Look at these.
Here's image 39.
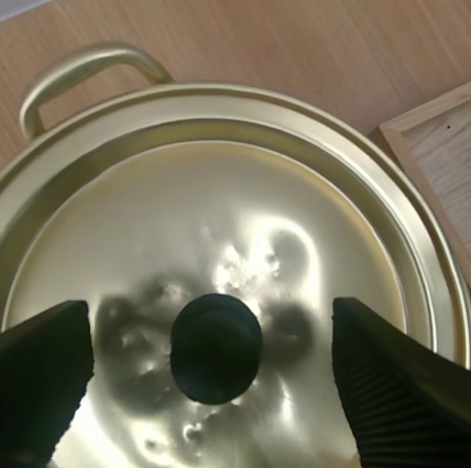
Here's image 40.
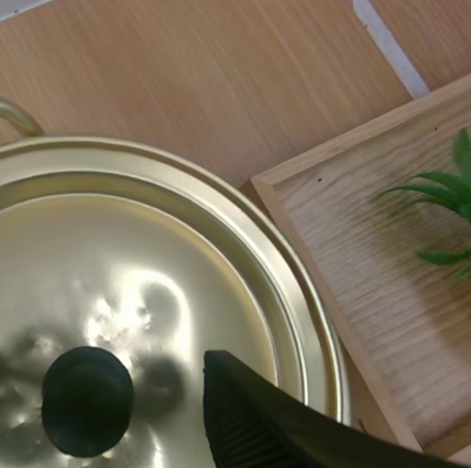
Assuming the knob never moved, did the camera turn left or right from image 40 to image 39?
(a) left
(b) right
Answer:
a
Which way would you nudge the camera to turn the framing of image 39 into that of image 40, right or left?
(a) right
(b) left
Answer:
a
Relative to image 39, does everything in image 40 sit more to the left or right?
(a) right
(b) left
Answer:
b
